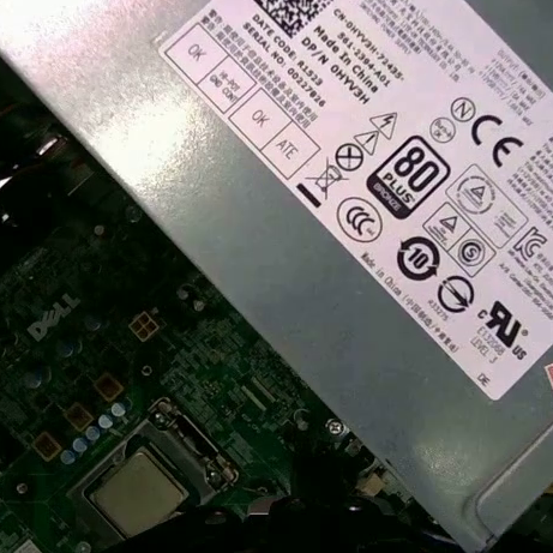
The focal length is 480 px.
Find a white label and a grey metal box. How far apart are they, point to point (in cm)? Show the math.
White label: at (373, 91), depth ≈ 7.7 cm
Grey metal box: at (475, 457), depth ≈ 7.6 cm
Difference across the image ≈ 6.1 cm
Depth difference = 7.7 − 7.6 = 0.1 cm
Distance = √(difference across the image² + depth difference²) = √(6.1² + 0.1²) = 6.1 cm
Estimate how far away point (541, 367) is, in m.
0.076
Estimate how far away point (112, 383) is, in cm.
21.0
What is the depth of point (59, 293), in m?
0.214
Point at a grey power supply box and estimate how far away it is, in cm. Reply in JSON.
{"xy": [133, 60], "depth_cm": 7.6}
